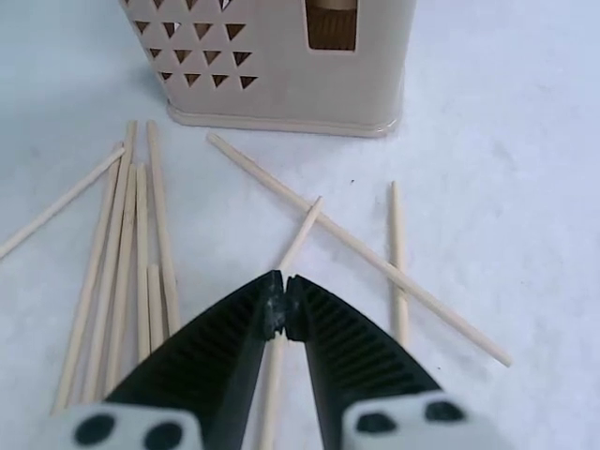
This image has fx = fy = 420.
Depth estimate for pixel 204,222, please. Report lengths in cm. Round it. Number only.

23

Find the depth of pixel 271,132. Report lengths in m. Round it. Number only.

0.26

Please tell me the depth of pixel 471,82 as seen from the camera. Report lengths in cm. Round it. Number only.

26

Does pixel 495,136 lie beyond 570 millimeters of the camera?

No

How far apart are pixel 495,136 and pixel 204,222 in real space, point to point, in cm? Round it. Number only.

17

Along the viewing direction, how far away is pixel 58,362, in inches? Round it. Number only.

8

